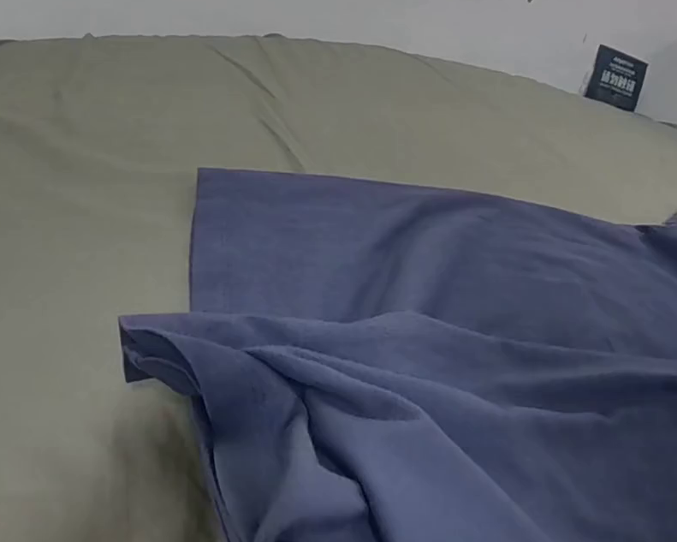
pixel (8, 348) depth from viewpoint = 195 mm.
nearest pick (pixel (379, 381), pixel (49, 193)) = Pixel (379, 381).
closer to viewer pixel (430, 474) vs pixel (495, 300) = Pixel (430, 474).
